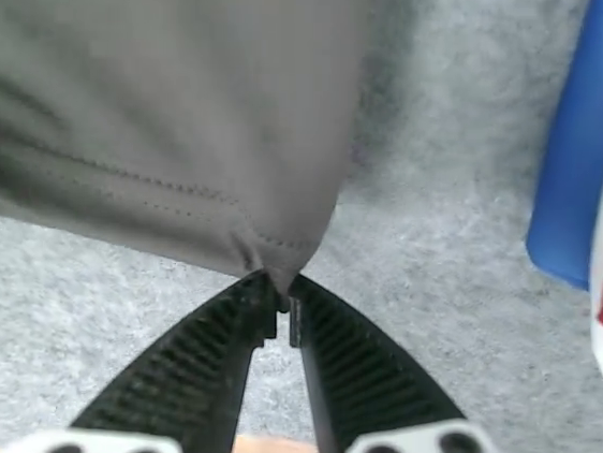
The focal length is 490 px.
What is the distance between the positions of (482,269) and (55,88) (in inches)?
5.34

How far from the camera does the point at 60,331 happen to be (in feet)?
0.620

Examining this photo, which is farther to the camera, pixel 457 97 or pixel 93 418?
pixel 457 97

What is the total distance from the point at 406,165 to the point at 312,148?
0.029 meters

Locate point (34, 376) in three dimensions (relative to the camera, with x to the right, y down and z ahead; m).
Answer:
(-0.111, 0.062, 0.206)

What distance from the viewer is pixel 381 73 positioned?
0.124m

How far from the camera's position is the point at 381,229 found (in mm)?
151

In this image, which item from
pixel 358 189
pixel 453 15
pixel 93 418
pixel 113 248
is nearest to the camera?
pixel 93 418

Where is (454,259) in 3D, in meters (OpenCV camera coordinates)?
(0.049, 0.010, 0.156)

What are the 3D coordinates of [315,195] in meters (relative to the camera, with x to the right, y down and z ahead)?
(0.004, -0.008, 0.134)

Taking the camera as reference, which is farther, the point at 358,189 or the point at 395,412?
the point at 358,189

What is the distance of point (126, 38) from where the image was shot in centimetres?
12.0

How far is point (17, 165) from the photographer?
5.60 inches

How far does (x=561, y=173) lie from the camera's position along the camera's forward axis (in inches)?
4.62

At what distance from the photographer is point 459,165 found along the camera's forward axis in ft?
0.449

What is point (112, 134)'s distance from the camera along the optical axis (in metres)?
0.135

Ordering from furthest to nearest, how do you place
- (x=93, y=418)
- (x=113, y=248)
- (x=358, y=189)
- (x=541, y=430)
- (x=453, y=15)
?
(x=541, y=430) → (x=113, y=248) → (x=358, y=189) → (x=453, y=15) → (x=93, y=418)

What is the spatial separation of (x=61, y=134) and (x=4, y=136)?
0.017m

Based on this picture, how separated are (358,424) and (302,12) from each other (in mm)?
86

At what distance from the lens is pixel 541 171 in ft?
0.420

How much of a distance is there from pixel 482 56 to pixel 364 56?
0.030 m

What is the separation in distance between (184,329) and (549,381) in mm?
147

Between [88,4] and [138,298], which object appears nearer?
[88,4]
